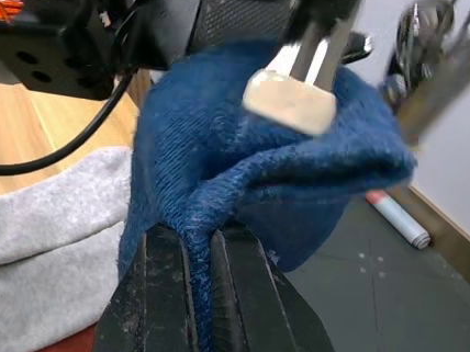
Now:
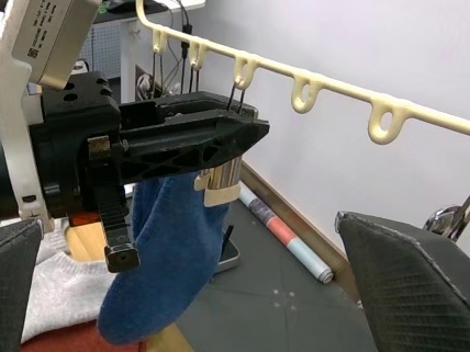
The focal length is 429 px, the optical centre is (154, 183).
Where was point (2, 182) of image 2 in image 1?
moved
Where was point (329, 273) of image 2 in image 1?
[426, 238]
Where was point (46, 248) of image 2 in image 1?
[122, 208]
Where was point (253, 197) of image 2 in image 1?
hidden
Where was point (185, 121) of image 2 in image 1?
moved
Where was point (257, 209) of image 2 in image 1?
hidden
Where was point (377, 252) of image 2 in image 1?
on the gripper
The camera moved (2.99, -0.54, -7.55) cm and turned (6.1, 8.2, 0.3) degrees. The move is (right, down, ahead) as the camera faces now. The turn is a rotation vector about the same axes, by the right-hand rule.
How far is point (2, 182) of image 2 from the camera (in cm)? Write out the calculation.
Same point in image 1: it moved, so can't triangulate
Depth: about 17.7 cm
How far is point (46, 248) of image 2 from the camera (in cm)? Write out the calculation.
Same point in image 1: (122, 208)
Lens distortion: small
Without the rotation = (122, 208) rotated by (-6.1, -8.2, -0.3) degrees = (59, 256)
Disparity in x = 59 - 46 = 13 px
Pixels from centre = 59 - 154 = -95 px
Depth = (focal length * move right - pixels from centre * move ahead) / disparity = (429 * 2.99 - (-95) * (-7.55)) / 13 = (1282.71 - 717.25) / 13 = 565.46 / 13 = 43.5 cm
